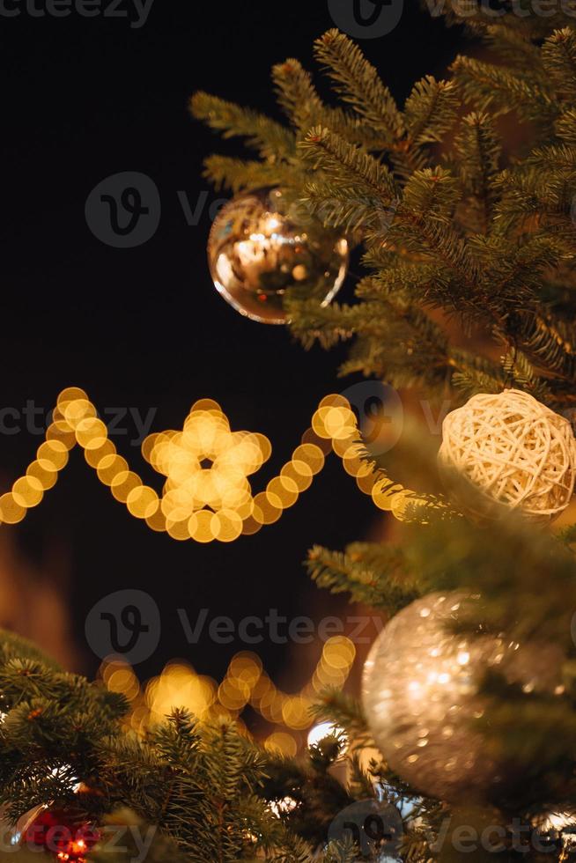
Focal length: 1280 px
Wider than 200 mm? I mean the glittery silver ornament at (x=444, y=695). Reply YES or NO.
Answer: NO
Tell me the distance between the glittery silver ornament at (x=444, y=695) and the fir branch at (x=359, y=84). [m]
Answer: 0.38 m
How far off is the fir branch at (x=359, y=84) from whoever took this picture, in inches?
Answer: 31 in
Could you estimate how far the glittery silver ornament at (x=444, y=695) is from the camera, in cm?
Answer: 73 cm
